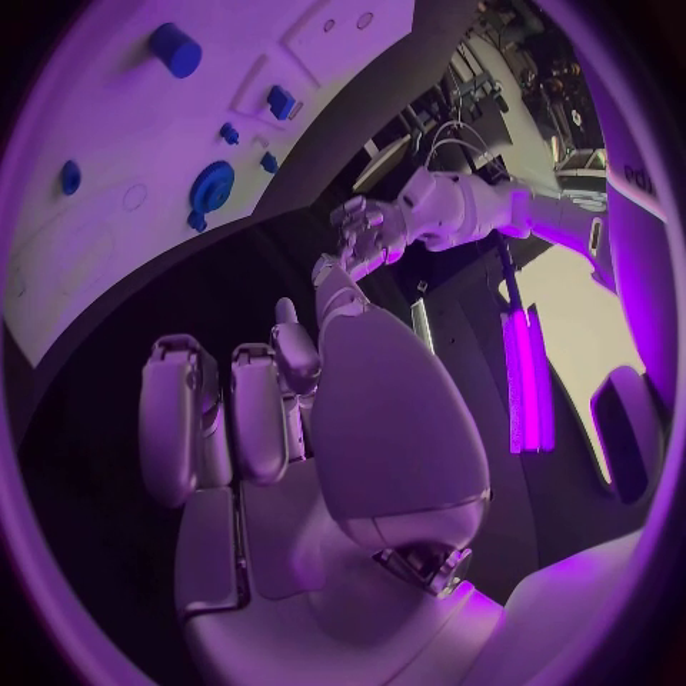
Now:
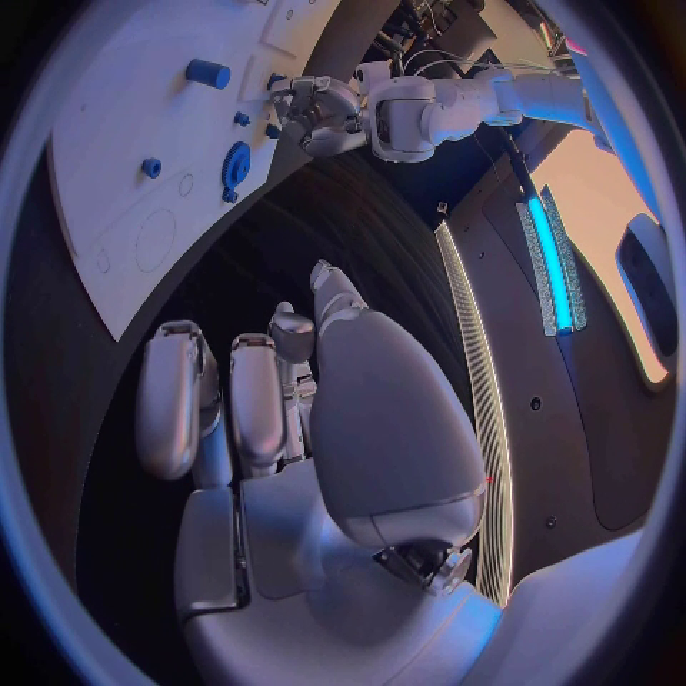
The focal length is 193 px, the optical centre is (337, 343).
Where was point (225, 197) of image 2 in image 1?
[190, 222]
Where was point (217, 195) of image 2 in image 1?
[182, 217]
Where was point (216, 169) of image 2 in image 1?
[183, 186]
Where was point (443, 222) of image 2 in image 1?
[420, 300]
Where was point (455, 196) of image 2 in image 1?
[436, 279]
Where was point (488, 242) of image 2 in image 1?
[459, 331]
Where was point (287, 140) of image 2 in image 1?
[286, 178]
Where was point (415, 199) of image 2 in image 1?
[398, 272]
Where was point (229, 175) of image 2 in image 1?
[199, 197]
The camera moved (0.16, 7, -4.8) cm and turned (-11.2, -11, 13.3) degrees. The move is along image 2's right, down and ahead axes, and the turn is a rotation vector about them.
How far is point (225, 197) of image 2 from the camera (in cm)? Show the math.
In image 1: (190, 222)
Lens distortion: too large to triangulate
Depth: about 24.8 cm
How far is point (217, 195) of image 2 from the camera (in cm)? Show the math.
In image 1: (182, 217)
Lens distortion: too large to triangulate
Depth: about 23.4 cm
